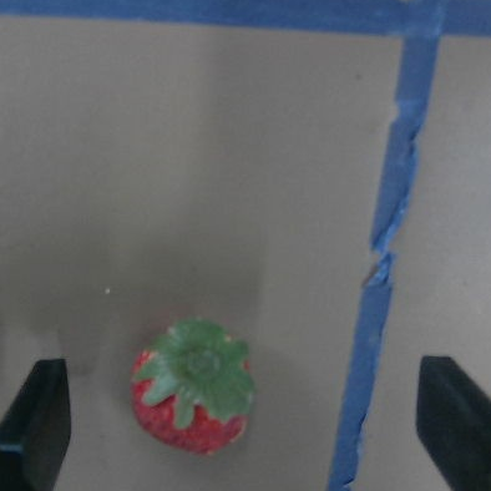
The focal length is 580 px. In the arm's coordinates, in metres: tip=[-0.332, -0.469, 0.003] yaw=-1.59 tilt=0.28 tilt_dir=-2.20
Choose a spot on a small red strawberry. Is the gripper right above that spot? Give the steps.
Small red strawberry: pixel (191, 380)
Where the gripper would land: (241, 373)
Error right in the picture ~ -0.017 m
Error up in the picture ~ 0.013 m
Picture right, in the arm's axes = (cos(yaw), sin(yaw)) = (cos(-1.59), sin(-1.59)) = (-0.019, -1.000)
Picture up, in the arm's axes = (-sin(yaw), cos(yaw)) = (1.000, -0.019)
Move = error right * picture right + error up * picture up = -0.017 * (-0.019, -1.000) + 0.013 * (1.000, -0.019) = (0.013, 0.017) m
Target = tip + move = (-0.332, -0.469) + (0.013, 0.017) = (-0.319, -0.452) m
Length of the move = sqrt(0.013**2 + 0.017**2) = 0.021 m
Lined up (within 0.02 m)? 0.021 >= 0.02, so no
